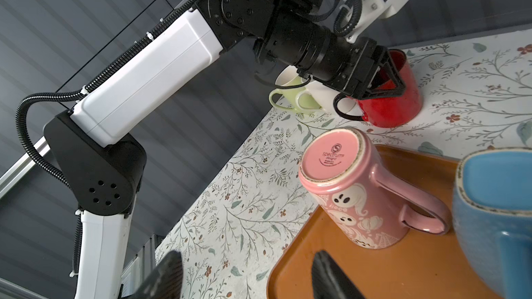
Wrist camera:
Stitching this image onto the right end of a panorama, would the handle at (513,268) sit nearer the stitch line than the far edge?
No
In a selfie-style mirrored version of this photo, is the red mug at (388,112) on the right side?
No
Pushing it away from the image centre, which direction does the blue mug at (520,215) go: right or left?
Right
Would turning the camera to the right make the blue mug at (520,215) drift toward the edge of the frame?
No
